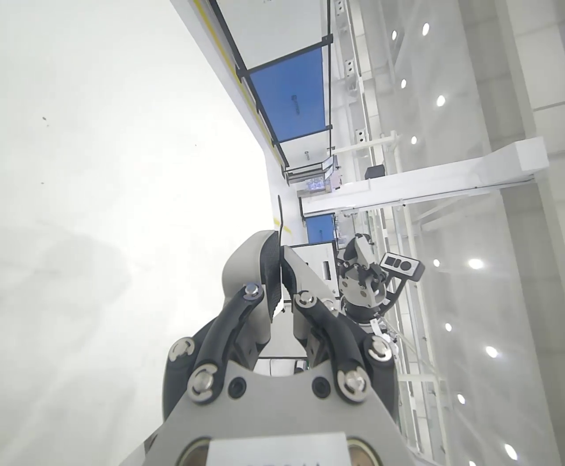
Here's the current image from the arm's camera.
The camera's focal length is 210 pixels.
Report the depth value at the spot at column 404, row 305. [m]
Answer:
4.851 metres.
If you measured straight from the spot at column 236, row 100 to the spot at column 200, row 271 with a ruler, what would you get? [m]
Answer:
2.446 metres.
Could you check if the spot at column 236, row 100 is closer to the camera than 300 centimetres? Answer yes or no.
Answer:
Yes.
